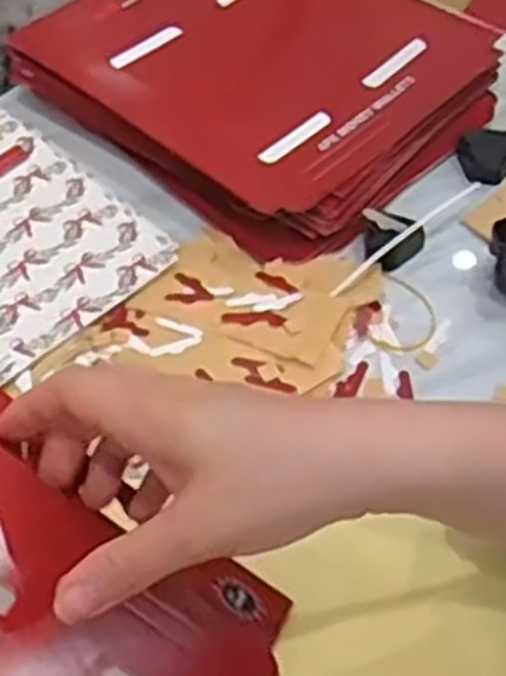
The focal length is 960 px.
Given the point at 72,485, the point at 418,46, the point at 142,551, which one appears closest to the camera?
the point at 142,551

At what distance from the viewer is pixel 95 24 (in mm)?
674

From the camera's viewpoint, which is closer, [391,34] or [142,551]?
[142,551]

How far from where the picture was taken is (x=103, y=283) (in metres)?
0.57

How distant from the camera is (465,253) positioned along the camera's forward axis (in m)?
0.57

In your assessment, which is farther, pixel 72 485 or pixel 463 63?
pixel 463 63

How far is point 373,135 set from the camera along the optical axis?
59.2 cm

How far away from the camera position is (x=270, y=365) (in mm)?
523

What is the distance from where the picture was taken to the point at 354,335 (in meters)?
0.55

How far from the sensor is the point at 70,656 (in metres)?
0.37

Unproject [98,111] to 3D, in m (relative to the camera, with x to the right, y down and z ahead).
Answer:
(-0.098, -0.145, 0.632)

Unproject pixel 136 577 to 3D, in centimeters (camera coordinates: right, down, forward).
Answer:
(-4.0, 8.4, 34.0)

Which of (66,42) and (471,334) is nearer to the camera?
(471,334)

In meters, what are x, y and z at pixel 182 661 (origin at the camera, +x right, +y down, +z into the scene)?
(-0.029, 0.134, 0.396)

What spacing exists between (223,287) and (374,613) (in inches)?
8.45

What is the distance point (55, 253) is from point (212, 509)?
305mm

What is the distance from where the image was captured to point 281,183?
57.5cm

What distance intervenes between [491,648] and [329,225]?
263 millimetres

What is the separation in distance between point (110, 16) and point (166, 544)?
46.2cm

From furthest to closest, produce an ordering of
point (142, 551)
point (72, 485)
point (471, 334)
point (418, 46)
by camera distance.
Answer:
point (418, 46), point (471, 334), point (72, 485), point (142, 551)

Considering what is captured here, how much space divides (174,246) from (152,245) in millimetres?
13

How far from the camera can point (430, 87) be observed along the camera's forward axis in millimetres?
633

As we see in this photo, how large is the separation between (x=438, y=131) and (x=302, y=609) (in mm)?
346
